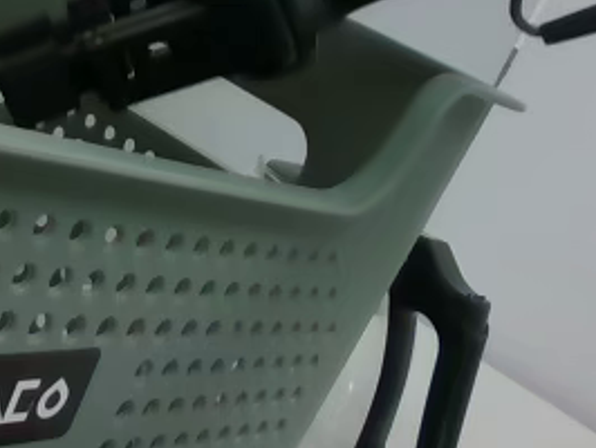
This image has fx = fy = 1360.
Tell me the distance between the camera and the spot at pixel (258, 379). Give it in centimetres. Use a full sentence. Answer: Along the camera's viewing axis, the spot at pixel (258, 379) is 34.6 cm out.
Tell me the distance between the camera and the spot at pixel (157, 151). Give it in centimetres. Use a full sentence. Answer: Along the camera's viewing axis, the spot at pixel (157, 151) is 47.1 cm out.
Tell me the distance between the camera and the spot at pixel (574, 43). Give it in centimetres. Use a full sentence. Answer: Along the camera's viewing axis, the spot at pixel (574, 43) is 98.0 cm out.
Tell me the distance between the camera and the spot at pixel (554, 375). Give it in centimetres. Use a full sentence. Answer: Along the camera's viewing axis, the spot at pixel (554, 375) is 98.0 cm out.
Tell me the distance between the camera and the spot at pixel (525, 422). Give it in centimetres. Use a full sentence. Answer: Along the camera's viewing axis, the spot at pixel (525, 422) is 89.4 cm out.
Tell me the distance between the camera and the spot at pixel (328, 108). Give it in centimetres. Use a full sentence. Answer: Along the camera's viewing axis, the spot at pixel (328, 108) is 43.3 cm out.
